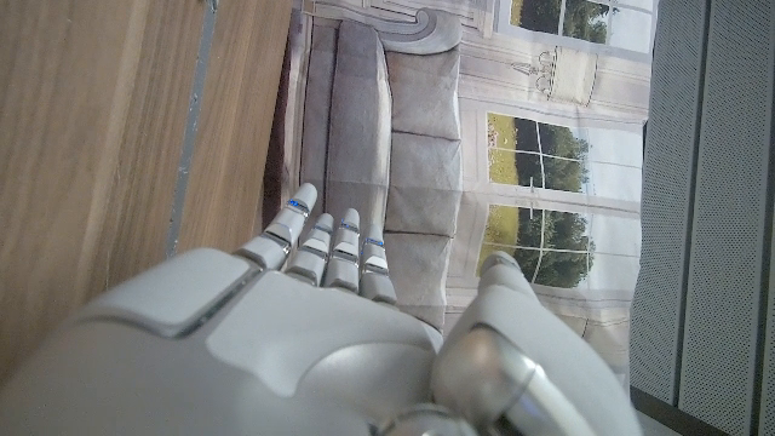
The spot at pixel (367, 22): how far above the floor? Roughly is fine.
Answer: 6in.
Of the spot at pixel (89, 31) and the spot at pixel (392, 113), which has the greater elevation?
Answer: The spot at pixel (392, 113).
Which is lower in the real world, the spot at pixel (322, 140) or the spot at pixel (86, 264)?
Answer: The spot at pixel (86, 264).
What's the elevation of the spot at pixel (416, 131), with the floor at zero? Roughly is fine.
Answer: 11in.
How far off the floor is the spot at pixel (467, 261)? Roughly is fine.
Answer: 17in.
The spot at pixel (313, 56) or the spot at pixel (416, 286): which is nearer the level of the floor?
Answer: The spot at pixel (313, 56).
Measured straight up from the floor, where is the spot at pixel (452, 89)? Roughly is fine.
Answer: 14in.
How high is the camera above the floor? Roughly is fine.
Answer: 6in.
